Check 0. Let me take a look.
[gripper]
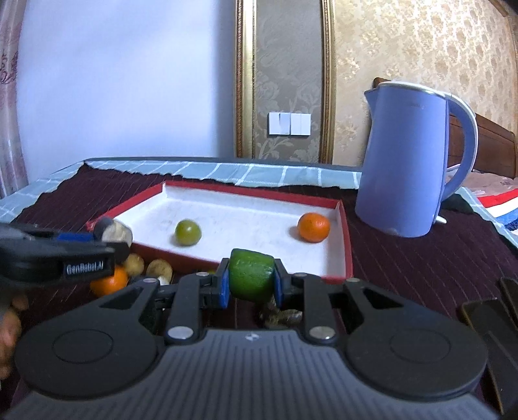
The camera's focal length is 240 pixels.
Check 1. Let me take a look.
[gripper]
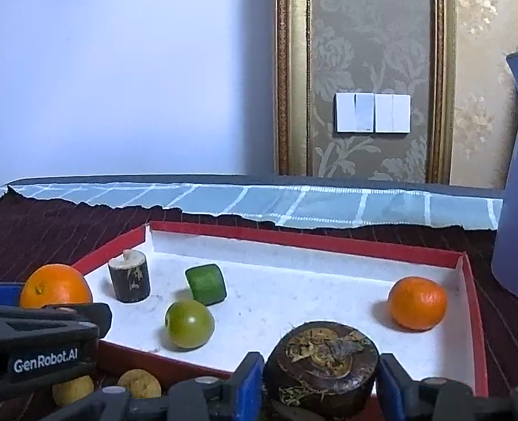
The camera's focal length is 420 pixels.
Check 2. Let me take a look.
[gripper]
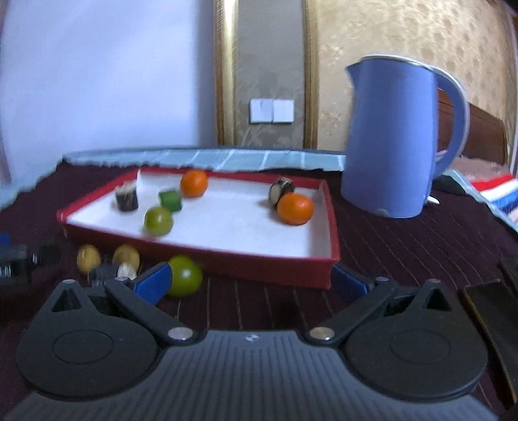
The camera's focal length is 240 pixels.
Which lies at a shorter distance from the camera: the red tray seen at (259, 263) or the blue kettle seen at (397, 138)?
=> the red tray
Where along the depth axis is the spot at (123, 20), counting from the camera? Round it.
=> About 28 inches.
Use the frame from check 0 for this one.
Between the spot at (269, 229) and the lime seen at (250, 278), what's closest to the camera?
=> That's the lime seen at (250, 278).
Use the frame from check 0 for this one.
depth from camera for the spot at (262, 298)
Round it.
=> It's roughly 5 inches from the lens.
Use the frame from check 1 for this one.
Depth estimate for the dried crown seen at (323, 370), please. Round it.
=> It's about 5 inches away.
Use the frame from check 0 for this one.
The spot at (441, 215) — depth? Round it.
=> Somewhere near 15 inches.
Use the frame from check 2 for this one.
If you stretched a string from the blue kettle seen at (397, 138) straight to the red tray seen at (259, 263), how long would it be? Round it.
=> approx 10 inches
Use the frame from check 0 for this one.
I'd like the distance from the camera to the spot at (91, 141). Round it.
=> I'd estimate 38 inches.
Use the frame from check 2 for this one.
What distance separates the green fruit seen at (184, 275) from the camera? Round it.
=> Its depth is about 7 inches.
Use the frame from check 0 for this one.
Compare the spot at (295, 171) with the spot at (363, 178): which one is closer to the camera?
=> The spot at (363, 178) is closer.
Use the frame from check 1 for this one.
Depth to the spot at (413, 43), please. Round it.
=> Somewhere near 35 inches.
